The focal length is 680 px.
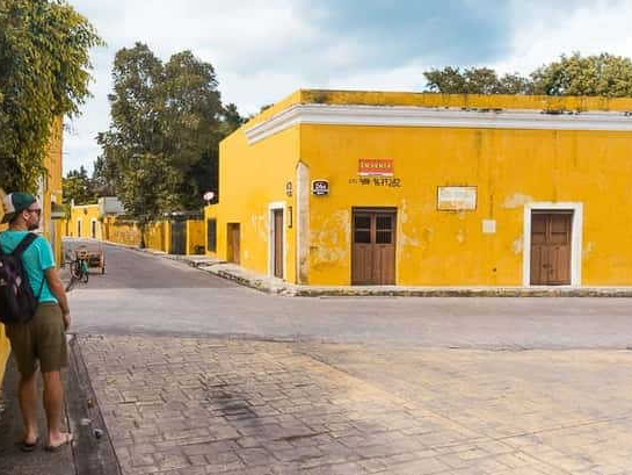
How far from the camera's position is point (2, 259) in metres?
4.12

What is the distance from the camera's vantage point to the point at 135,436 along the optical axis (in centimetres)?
502

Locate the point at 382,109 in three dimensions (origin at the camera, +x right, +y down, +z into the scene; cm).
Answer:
(169, -327, 1743)

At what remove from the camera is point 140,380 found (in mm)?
6721

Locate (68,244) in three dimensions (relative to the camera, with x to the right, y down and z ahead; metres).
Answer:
(-17.65, 0.50, 47.64)

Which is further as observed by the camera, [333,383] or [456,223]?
[456,223]

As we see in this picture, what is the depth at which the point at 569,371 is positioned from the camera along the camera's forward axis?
7.68 meters

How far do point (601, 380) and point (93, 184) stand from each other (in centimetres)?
7236

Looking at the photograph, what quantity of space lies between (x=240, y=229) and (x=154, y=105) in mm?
18236

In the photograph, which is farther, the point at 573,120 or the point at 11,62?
the point at 573,120

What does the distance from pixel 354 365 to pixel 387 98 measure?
1111 cm

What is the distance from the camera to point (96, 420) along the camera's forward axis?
17.6 ft

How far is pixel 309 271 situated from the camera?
56.6 ft

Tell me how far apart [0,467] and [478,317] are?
31.6ft

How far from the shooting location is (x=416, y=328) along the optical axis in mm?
10906

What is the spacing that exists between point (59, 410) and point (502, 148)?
602 inches

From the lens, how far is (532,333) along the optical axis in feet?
34.5

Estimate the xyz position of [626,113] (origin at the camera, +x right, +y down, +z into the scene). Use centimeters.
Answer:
(820, -328, 1822)

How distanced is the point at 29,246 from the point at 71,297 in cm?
1052

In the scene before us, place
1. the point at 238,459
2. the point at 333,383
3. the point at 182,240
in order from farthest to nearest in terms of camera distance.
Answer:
the point at 182,240
the point at 333,383
the point at 238,459

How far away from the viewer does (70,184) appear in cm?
7539

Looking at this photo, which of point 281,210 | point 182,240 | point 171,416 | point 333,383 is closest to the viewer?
point 171,416
